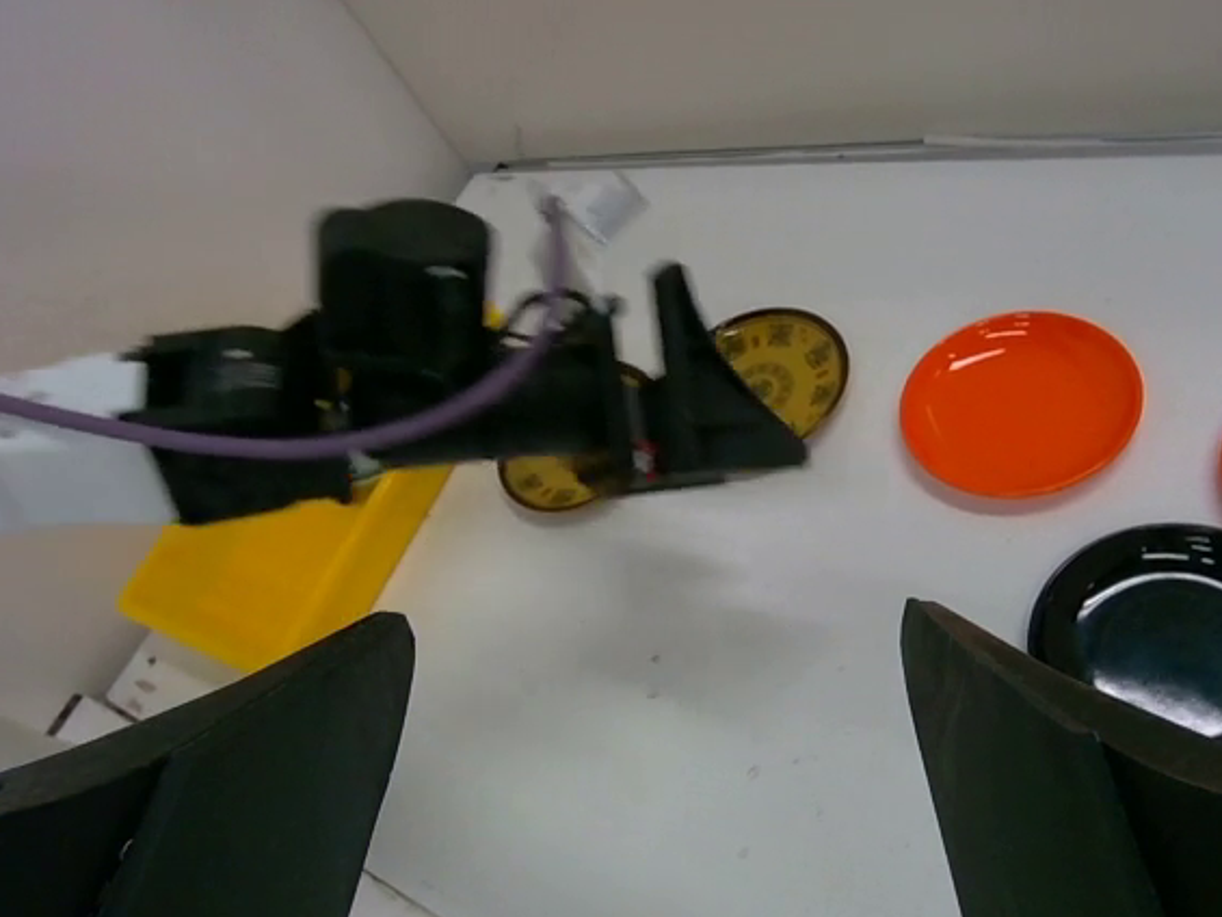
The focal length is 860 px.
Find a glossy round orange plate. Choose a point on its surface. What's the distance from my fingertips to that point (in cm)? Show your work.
Where the fingertips would meet: at (655, 625), depth ≈ 14.9 cm
Glossy round orange plate: at (1019, 405), depth ≈ 57.1 cm
Forward = object depth - fingertip depth = 57.1 - 14.9 = 42.2 cm
Right of the fingertips ≈ 22.9 cm
Down from the fingertips ≈ -9.2 cm
Distance = sqrt(forward^2 + right^2 + down^2) = sqrt(42.2^2 + 22.9^2 + (-9.2)^2) = 48.9 cm
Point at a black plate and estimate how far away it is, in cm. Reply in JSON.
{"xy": [1203, 628], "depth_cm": 45.5}
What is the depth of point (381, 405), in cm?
37.1
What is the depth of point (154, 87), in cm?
77.2
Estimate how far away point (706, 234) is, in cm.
79.6
